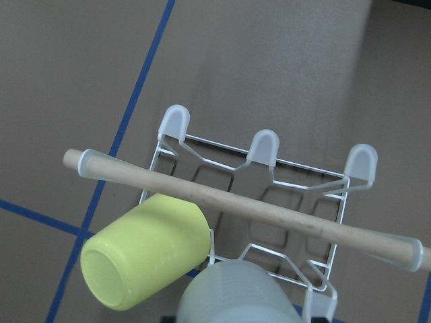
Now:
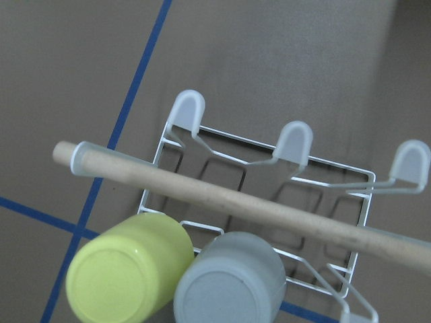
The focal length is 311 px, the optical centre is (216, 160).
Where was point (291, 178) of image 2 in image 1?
[273, 182]
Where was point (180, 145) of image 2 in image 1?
[173, 154]
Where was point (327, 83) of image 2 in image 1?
[305, 96]
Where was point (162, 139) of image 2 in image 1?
[158, 148]
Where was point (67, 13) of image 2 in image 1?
[72, 37]
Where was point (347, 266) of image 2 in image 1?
[326, 262]
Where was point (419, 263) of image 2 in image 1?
[364, 245]
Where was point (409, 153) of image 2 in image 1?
[359, 155]
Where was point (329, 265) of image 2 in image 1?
[309, 261]
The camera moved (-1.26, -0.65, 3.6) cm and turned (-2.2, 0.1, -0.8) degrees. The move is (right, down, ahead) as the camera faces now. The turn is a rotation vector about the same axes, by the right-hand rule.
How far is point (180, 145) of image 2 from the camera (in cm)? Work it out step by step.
In image 1: (173, 154)
Lens distortion: small
Corrected for the turn = (173, 154) rotated by (2.2, -0.1, 0.8) degrees = (173, 141)
Disparity in x = 173 - 180 = -7 px, too small to triangulate
Depth by eye ≈ 34.0 cm
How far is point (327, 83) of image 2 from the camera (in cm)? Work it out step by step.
In image 1: (305, 96)
Lens distortion: small
Corrected for the turn = (305, 96) rotated by (2.2, -0.1, 0.8) degrees = (306, 85)
Disparity in x = 306 - 327 = -21 px
Pixels from centre = 306 - 216 = 90 px
Depth = (focal length × move right - pixels from centre × move ahead) / disparity = (311 × (-1.26) - 90 × 3.6) / (-21) = (-391.86 - 324) / (-21) = -715.86 / (-21) = 34.1 cm
